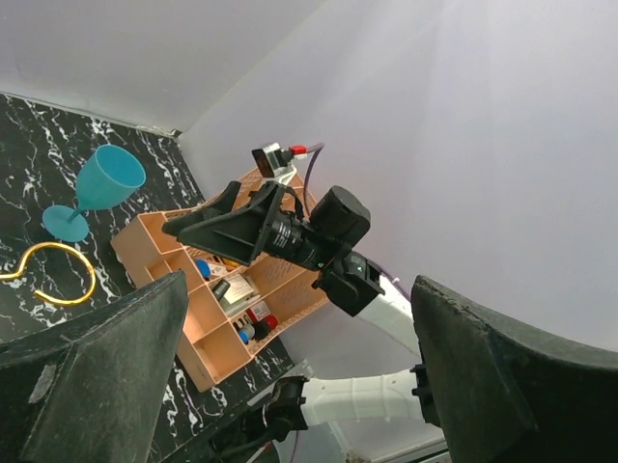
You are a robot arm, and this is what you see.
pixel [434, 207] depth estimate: 80.7 centimeters
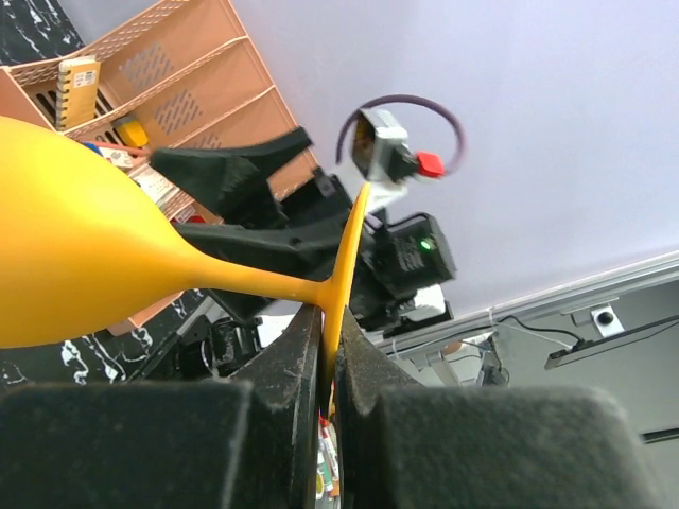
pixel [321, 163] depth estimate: 75.4 centimeters
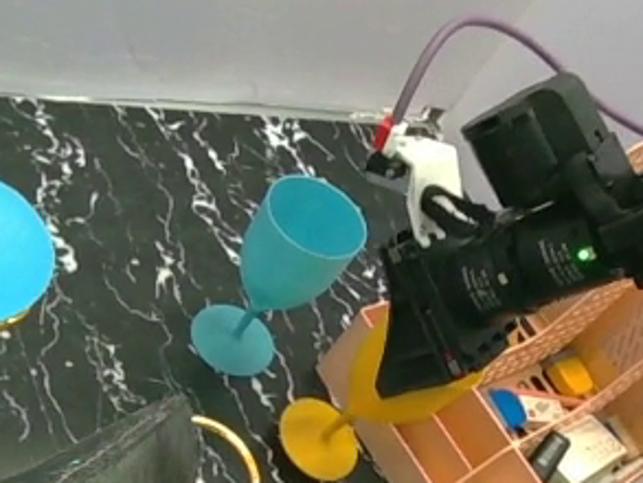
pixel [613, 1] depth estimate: 98.2 centimeters
